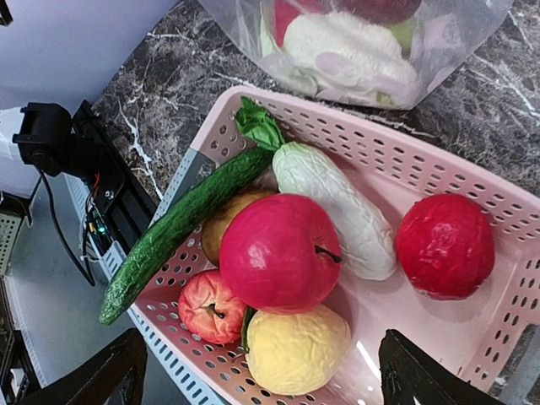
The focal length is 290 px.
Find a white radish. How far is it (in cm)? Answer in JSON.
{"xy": [305, 170], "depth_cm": 20.9}
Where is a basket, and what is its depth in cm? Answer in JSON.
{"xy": [471, 335], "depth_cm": 17.4}
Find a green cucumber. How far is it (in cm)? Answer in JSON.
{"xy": [170, 232], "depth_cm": 20.4}
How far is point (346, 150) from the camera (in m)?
0.227
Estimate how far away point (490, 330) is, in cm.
16.4
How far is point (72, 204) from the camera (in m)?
0.433
